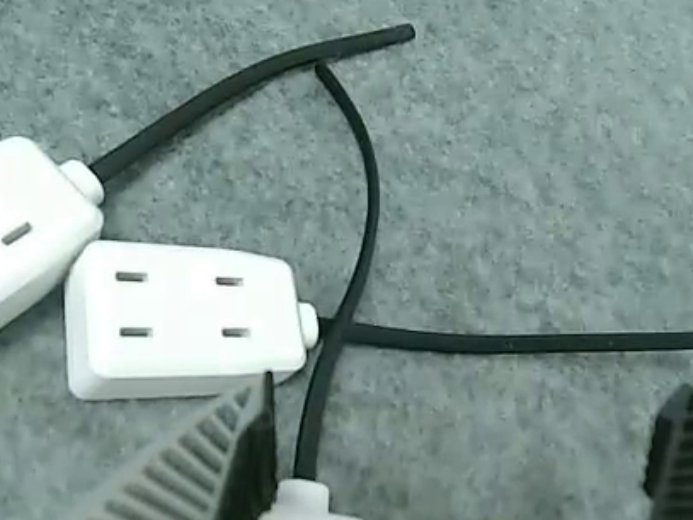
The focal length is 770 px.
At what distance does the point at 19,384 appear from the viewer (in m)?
0.162

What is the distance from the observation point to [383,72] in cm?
24.7

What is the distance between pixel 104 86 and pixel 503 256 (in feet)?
0.408

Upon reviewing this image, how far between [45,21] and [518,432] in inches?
6.58

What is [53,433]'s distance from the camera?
0.161m

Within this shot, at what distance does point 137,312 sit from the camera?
15.6 centimetres

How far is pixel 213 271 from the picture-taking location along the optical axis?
16.9cm

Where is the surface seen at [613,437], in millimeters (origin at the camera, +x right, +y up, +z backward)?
(79, -52, -227)

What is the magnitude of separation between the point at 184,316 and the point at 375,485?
2.57 inches

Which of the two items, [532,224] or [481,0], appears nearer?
[532,224]

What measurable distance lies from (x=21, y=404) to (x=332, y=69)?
0.439 ft

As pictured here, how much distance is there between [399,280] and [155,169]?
72 mm

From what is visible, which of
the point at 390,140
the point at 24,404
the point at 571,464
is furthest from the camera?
the point at 390,140

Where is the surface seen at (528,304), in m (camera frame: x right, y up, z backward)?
(0.056, -0.013, -0.233)

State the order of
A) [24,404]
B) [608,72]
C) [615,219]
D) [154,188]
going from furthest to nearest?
[608,72] > [615,219] > [154,188] > [24,404]

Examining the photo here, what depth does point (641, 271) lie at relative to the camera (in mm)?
262

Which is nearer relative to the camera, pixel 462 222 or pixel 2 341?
pixel 2 341

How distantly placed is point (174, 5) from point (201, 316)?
0.104 metres

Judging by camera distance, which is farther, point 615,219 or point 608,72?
point 608,72

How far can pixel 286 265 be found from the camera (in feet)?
0.600

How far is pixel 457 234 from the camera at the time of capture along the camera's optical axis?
23.2 cm

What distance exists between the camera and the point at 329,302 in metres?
0.203

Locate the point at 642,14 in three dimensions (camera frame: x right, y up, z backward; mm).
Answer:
(127, 105, -329)
